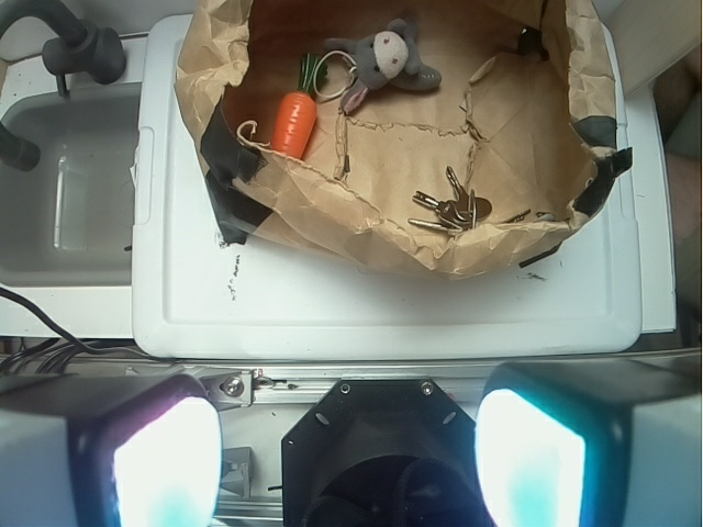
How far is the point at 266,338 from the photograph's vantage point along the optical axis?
27.8cm

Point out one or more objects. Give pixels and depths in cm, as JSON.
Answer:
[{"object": "grey sink", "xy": [65, 198], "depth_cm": 36.9}]

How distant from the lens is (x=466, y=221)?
0.901 ft

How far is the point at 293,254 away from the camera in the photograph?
0.282 meters

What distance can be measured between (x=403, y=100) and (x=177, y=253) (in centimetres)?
22.0

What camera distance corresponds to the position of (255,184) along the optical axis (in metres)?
0.188

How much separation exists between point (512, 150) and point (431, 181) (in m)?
0.070

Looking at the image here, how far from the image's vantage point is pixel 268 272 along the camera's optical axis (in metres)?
0.282

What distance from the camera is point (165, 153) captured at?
0.956ft

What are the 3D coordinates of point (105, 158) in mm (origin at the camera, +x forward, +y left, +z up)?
(369, 241, 116)

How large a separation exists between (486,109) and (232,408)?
0.312 m

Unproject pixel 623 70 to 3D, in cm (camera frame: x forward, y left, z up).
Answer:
(27.9, -24.6, 16.8)

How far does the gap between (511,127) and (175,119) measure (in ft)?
0.902

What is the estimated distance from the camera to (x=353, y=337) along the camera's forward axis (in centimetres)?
27.6

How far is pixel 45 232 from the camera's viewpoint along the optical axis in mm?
362
